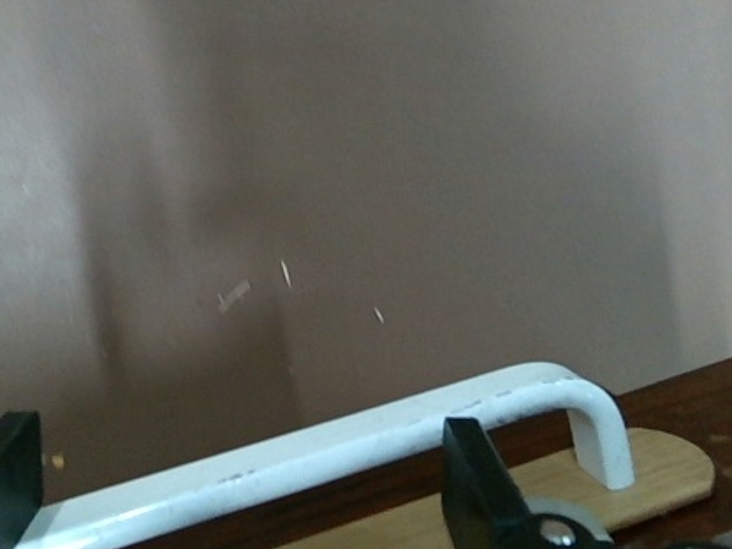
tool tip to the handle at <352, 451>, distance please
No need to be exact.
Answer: around 3 centimeters
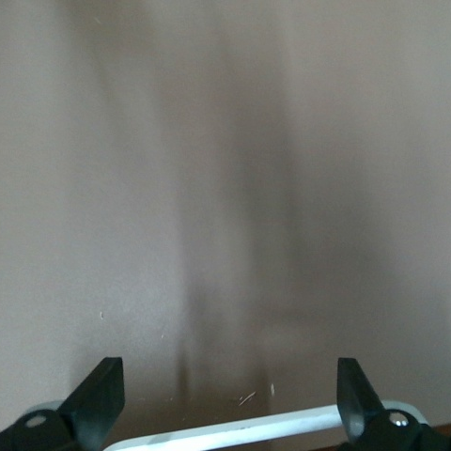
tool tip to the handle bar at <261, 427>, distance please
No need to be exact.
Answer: around 6 centimeters
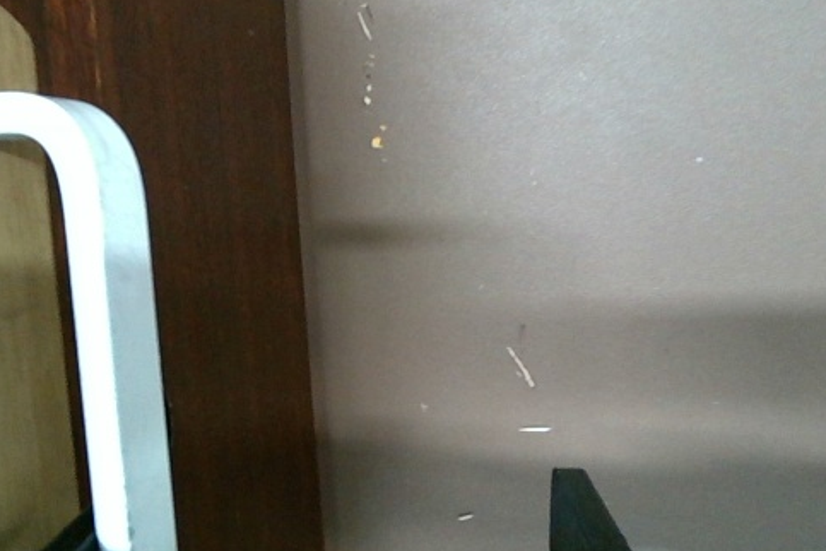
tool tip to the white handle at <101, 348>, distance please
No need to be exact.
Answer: around 8 centimeters
